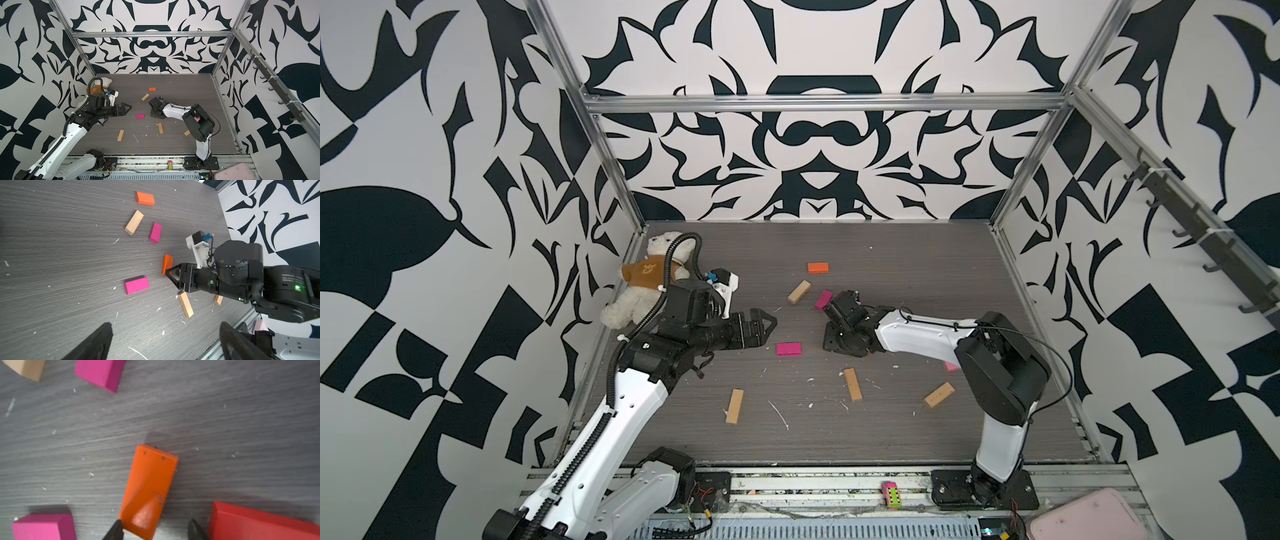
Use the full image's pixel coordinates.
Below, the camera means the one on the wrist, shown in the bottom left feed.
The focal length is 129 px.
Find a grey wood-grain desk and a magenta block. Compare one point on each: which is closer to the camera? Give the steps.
Grey wood-grain desk: at (239, 415), depth ~ 8.4 cm
Magenta block: at (42, 533), depth ~ 11.7 cm
Compare the depths: 8.4 < 11.7
Closer: grey wood-grain desk
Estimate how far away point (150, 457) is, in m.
0.084
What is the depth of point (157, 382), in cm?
9.5
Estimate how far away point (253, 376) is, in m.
0.081
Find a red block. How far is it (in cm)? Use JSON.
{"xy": [270, 535], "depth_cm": 7.4}
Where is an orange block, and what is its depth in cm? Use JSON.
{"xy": [147, 492], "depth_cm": 8.6}
